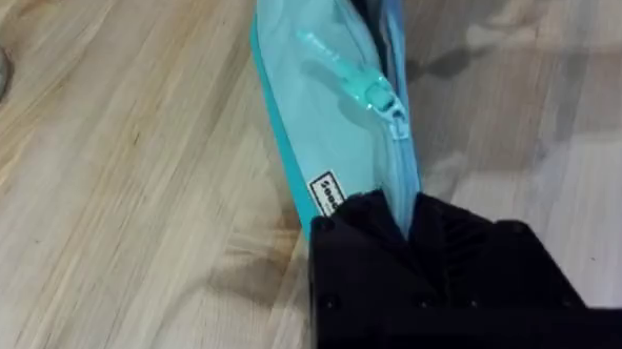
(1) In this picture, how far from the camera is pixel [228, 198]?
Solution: About 278 mm
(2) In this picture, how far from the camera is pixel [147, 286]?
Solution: About 262 mm
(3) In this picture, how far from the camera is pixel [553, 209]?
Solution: About 264 mm
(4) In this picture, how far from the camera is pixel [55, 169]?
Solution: About 292 mm
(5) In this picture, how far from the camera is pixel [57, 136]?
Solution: About 301 mm
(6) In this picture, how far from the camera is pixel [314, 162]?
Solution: About 210 mm
